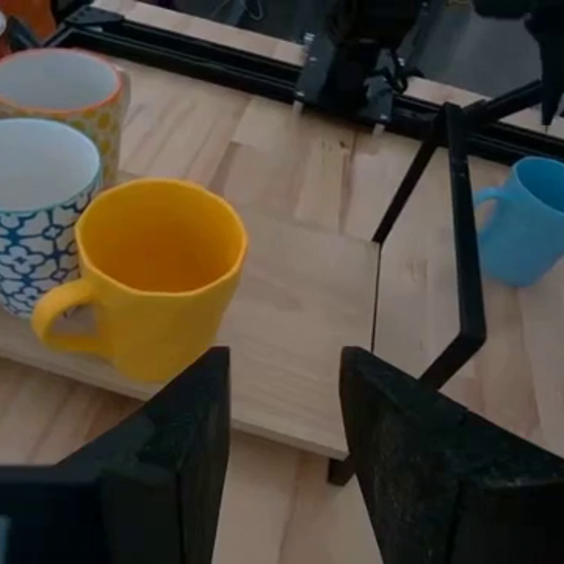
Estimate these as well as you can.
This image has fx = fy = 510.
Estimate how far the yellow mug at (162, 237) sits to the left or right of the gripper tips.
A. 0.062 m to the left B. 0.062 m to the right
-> A
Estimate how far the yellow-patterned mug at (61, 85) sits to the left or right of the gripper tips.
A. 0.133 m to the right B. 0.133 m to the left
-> B
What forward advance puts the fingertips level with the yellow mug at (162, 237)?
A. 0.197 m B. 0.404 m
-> A
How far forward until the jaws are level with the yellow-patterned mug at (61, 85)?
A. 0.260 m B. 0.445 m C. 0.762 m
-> A
